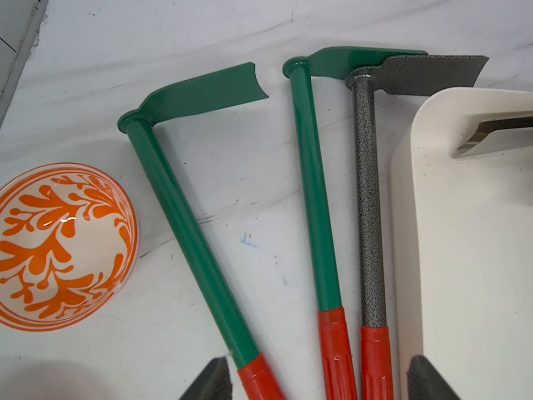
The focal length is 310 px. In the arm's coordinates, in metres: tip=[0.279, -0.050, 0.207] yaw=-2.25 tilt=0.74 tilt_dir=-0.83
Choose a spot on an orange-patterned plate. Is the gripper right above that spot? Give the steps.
Orange-patterned plate: at (54, 236)
Going straight down, the gripper lands at: (276, 313)
Offset right in the picture: about -0.188 m
Offset up in the picture: about 0.062 m
Picture right, in the arm's axes = (cos(yaw), sin(yaw)) = (cos(-2.25), sin(-2.25)) = (-0.628, -0.778)
Picture up, in the arm's axes = (-sin(yaw), cos(yaw)) = (0.778, -0.628)
Move = offset right * picture right + offset up * picture up = -0.188 * (-0.628, -0.778) + 0.062 * (0.778, -0.628) = (0.166, 0.107) m
Goal = tip + move = (0.279, -0.050) + (0.166, 0.107) = (0.445, 0.057) m
Length of the move = sqrt(0.166^2 + 0.107^2) = 0.197 m
Lined up (within 0.02 m)? 0.197 >= 0.02, so no
